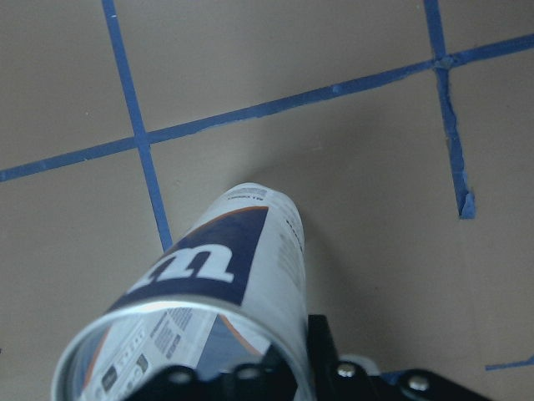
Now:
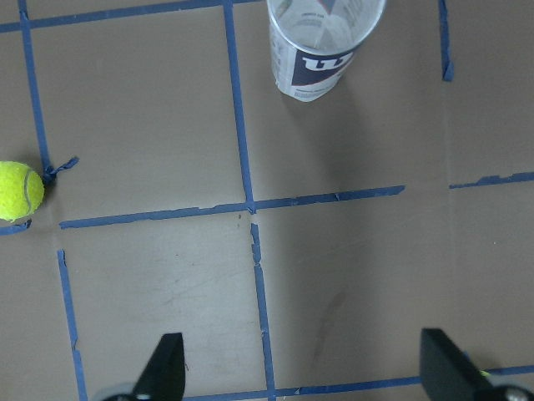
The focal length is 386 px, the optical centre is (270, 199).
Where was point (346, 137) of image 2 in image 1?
[325, 306]
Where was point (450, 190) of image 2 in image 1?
[488, 370]
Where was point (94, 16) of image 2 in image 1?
out of view
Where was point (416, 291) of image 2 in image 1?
out of view
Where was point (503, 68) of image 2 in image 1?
out of view
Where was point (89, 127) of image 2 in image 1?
[5, 311]
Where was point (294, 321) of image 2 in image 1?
out of view
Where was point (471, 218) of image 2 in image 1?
out of view
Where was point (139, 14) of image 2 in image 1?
[39, 171]
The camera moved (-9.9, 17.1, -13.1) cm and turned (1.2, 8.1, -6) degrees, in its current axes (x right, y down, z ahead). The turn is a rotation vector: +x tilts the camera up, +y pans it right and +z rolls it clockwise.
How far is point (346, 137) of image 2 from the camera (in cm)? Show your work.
In image 1: (325, 306)
Lens distortion: small
Corrected for the turn = (325, 306) rotated by (-1.2, -8.1, 6) degrees = (258, 316)
Disparity in y = 316 - 137 = 179 px
Pixels from centre = 316 - 199 = 117 px
Depth = (focal length * move down - pixels from centre * move ahead) / disparity = (386 * 17.1 - 117 * (-13.1)) / 179 = (6600.6 - (-1532.7)) / 179 = 8133.3 / 179 = 45.4 cm
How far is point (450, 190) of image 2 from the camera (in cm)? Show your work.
In image 1: (488, 370)
Lens distortion: small
Corrected for the turn = (488, 370) rotated by (-1.2, -8.1, 6) degrees = (405, 387)
Disparity in y = 387 - 190 = 197 px
Pixels from centre = 387 - 199 = 188 px
Depth = (focal length * move down - pixels from centre * move ahead) / disparity = (386 * 17.1 - 188 * (-13.1)) / 197 = (6600.6 - (-2462.8)) / 197 = 9063.4 / 197 = 46.0 cm
